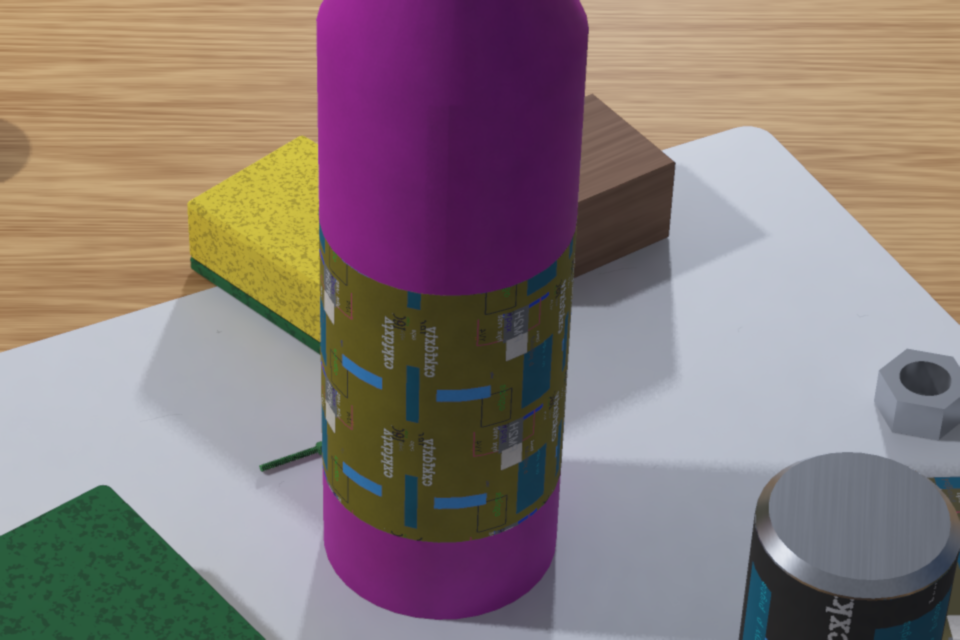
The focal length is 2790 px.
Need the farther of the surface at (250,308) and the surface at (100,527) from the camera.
the surface at (250,308)
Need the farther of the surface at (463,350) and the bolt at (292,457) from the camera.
the bolt at (292,457)
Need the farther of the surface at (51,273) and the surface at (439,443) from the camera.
the surface at (51,273)
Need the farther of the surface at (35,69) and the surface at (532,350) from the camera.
the surface at (35,69)
